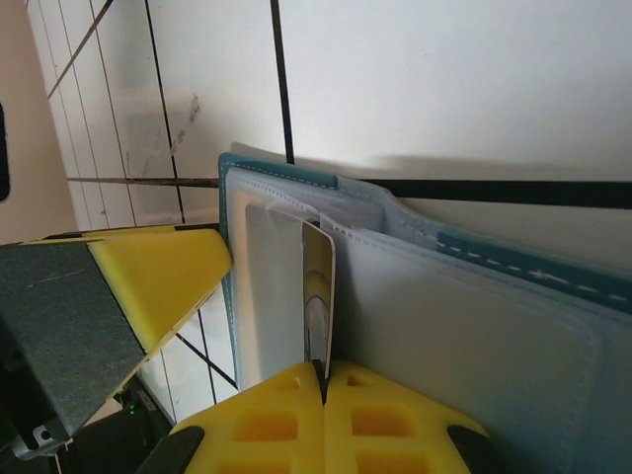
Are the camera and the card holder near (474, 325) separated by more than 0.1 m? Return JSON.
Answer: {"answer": false}
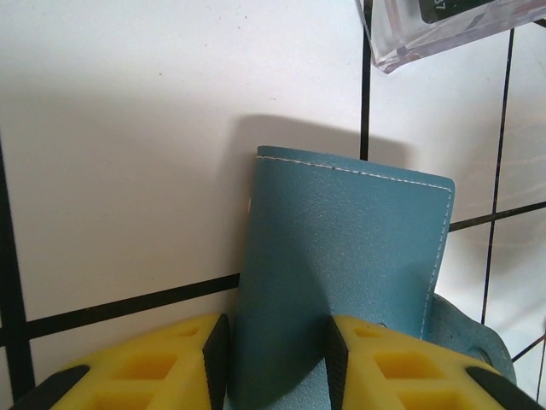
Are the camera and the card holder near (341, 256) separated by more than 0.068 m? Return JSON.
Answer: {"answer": true}
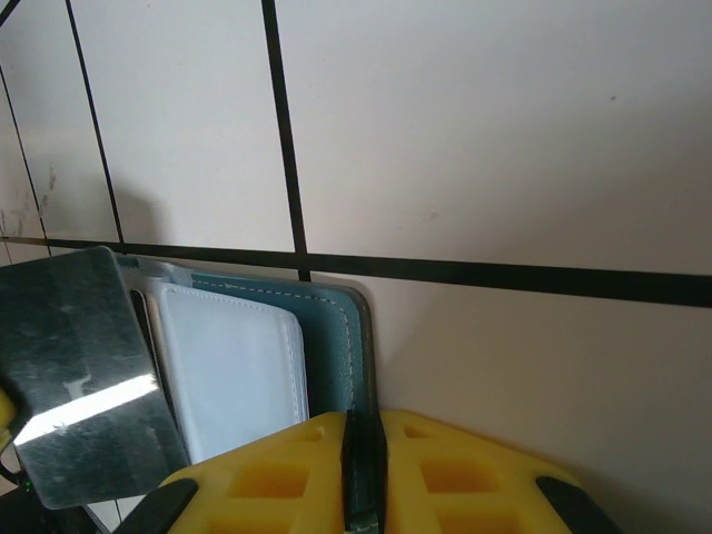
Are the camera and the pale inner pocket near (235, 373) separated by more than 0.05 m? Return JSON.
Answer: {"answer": true}
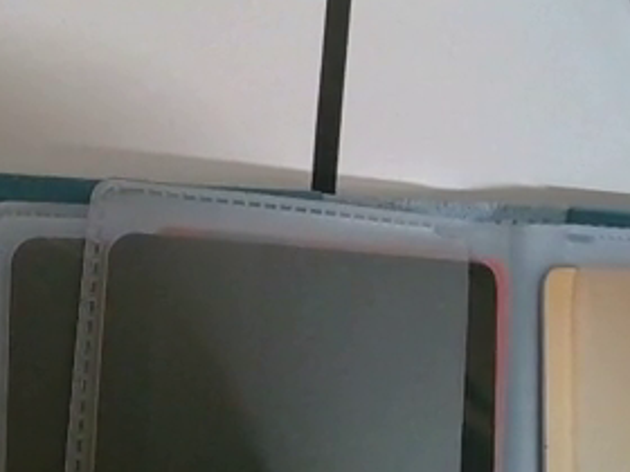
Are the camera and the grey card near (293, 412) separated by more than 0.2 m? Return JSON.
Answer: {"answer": false}
